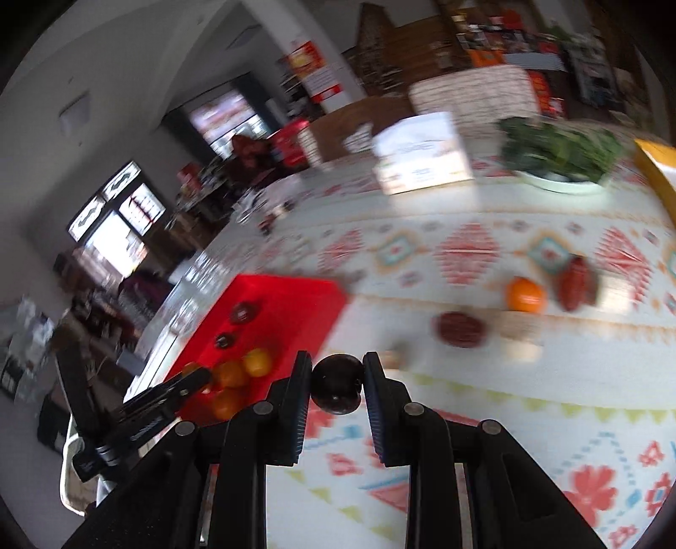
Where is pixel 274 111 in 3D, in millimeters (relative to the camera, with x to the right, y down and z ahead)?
(-1596, -4815, 5594)

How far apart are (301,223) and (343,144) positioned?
0.556m

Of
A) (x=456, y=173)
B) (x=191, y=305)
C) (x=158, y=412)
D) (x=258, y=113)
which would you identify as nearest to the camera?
(x=158, y=412)

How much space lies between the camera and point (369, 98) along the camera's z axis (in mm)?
717

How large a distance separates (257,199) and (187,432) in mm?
962

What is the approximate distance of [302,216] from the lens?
548 mm

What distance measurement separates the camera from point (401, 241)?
1.047ft

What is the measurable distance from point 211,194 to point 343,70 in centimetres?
293.5

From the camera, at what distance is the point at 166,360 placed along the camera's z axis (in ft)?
1.528

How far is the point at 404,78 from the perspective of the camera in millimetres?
2490

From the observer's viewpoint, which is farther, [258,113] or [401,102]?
[258,113]

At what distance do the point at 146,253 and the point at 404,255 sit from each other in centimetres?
531.2

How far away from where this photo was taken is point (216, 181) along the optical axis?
10.950ft

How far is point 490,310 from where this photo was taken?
196 millimetres

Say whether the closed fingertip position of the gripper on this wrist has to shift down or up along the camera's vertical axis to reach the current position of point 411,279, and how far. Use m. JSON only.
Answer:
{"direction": "up", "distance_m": 0.049}

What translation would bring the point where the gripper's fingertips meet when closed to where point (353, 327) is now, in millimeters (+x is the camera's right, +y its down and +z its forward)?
(19, 1, 138)

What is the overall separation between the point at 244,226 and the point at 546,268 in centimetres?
76.3

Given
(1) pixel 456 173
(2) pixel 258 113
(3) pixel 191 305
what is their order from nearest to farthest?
(1) pixel 456 173 → (3) pixel 191 305 → (2) pixel 258 113

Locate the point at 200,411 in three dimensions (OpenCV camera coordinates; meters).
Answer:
(-0.182, 0.163, 0.294)

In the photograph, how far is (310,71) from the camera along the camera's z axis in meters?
1.888

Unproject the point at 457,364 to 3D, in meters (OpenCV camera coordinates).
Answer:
(0.098, 0.058, 0.184)

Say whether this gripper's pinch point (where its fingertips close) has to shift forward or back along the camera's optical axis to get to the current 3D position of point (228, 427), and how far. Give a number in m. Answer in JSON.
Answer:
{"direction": "back", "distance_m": 0.062}

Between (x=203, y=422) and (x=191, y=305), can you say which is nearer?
(x=203, y=422)

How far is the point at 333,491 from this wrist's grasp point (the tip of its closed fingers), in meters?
0.126

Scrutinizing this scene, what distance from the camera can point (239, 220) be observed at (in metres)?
0.826
